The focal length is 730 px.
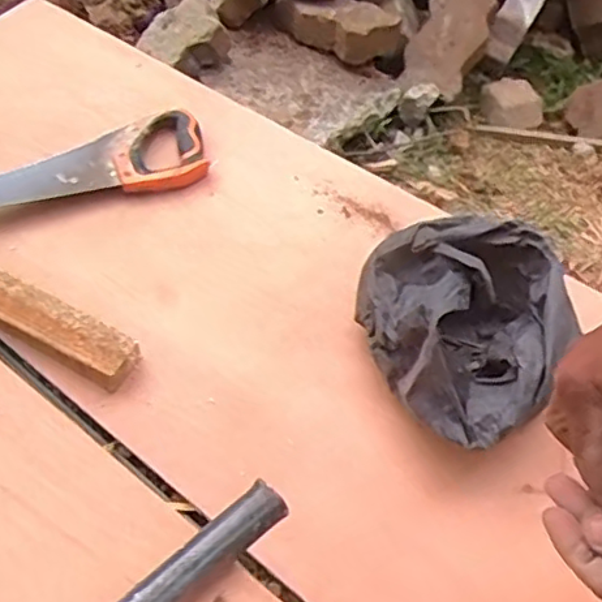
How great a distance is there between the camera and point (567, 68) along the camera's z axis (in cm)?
137.8

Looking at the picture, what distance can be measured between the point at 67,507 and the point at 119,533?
0.130 feet

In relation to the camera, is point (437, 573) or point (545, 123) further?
point (545, 123)

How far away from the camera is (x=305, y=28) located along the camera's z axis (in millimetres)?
1234

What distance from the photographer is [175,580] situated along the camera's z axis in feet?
1.307

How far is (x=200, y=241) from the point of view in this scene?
2.993 ft

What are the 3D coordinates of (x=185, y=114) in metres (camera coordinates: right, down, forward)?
(-0.160, -0.259, 1.002)

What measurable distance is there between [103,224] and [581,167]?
30.05 inches

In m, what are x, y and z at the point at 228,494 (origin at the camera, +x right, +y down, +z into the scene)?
(-0.077, 0.205, 0.762)

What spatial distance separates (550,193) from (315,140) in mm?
375

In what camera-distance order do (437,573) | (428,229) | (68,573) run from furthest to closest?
(428,229) > (437,573) > (68,573)

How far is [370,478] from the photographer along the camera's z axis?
0.777 metres

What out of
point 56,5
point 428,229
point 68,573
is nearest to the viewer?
point 68,573

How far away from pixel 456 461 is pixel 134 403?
35.2cm

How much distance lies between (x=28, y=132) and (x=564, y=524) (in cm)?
89.4

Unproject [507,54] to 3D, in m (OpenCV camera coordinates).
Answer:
(0.356, -0.429, 1.311)

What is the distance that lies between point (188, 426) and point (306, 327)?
0.183 metres

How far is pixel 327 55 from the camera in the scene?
1.252 m

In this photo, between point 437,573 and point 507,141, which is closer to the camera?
point 437,573

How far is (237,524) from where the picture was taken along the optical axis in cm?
41.8

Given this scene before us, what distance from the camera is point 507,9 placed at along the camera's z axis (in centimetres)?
127.4

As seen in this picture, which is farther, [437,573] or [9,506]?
[437,573]

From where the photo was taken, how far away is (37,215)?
0.920 metres
